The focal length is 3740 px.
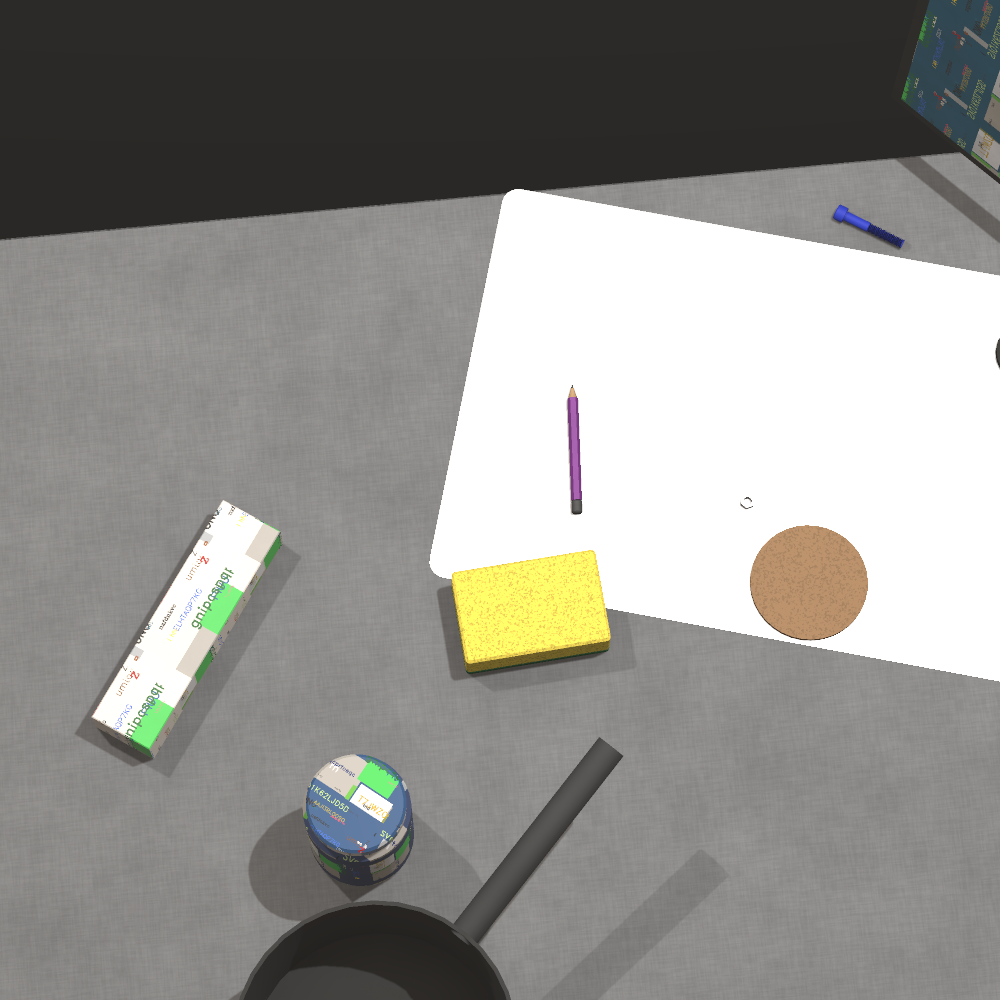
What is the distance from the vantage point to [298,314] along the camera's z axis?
287.4 centimetres

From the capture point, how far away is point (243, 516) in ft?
9.165

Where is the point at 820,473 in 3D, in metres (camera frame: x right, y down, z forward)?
(0.243, -0.020, 2.841)

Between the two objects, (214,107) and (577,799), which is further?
(214,107)

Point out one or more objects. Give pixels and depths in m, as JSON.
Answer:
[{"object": "pencil", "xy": [574, 452], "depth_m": 2.837}, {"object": "bolt", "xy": [866, 226], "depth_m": 2.884}]

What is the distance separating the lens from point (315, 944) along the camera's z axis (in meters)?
2.717

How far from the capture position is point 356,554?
2.823 m

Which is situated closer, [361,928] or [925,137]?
[361,928]

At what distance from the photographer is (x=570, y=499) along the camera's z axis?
111.61 inches

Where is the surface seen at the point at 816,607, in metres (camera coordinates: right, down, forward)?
(0.238, 0.081, 2.809)

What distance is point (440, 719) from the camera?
279.0 cm

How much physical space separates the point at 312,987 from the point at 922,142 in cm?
130.6

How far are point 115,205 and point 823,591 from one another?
1084mm

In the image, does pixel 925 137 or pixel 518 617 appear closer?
pixel 518 617

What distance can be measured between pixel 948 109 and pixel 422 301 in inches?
16.96

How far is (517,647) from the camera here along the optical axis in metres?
2.765

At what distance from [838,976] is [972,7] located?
2.333 ft

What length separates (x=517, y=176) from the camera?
366.1 centimetres
